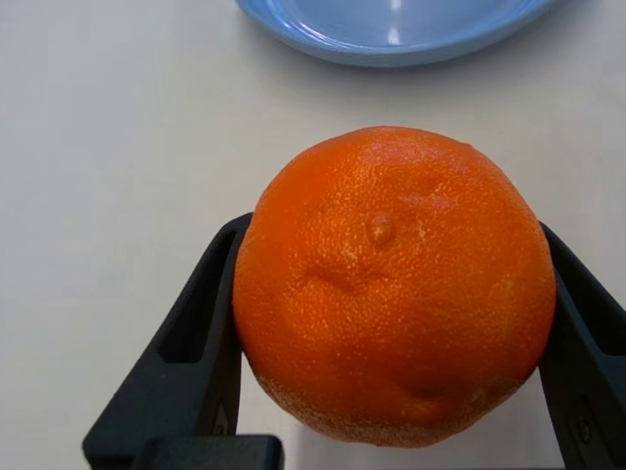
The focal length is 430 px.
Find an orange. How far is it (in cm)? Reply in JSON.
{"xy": [395, 289], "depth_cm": 7.1}
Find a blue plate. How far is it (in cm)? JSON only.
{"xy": [353, 32], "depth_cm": 23.0}
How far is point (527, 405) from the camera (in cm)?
15.4
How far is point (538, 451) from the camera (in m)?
0.149
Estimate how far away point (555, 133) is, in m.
0.191
